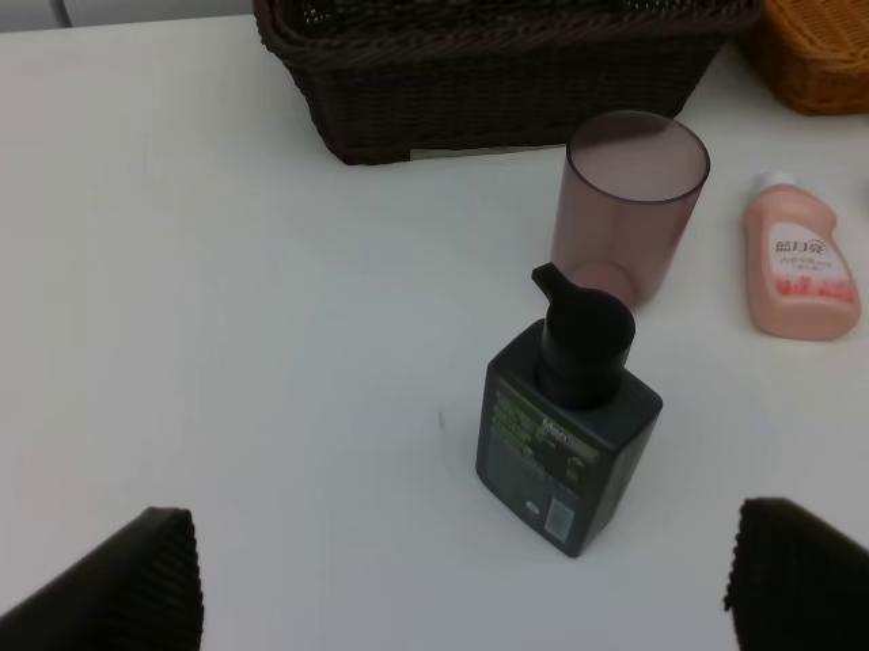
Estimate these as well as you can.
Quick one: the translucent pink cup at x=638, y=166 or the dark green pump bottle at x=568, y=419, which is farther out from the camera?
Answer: The translucent pink cup is more distant.
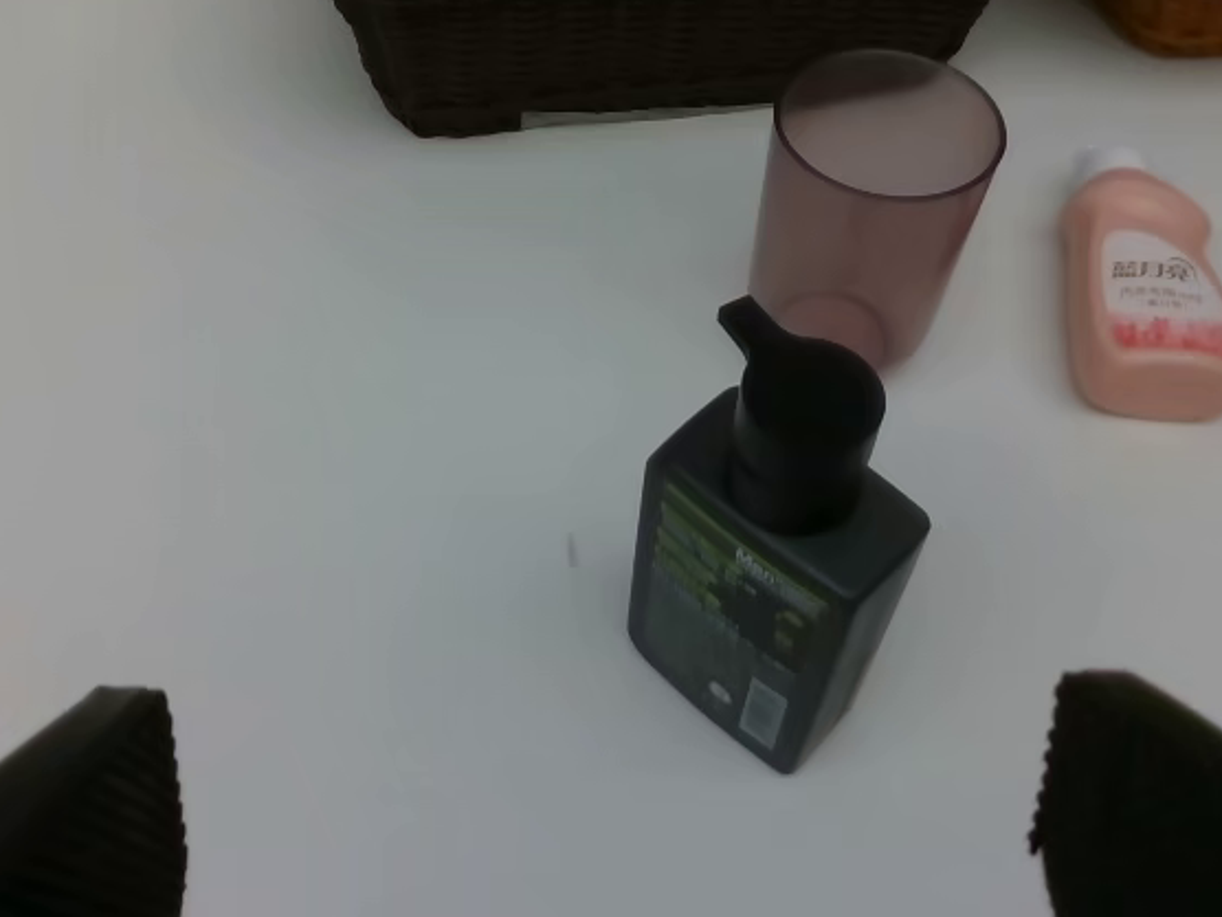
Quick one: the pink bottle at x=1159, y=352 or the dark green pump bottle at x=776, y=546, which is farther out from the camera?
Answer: The pink bottle is more distant.
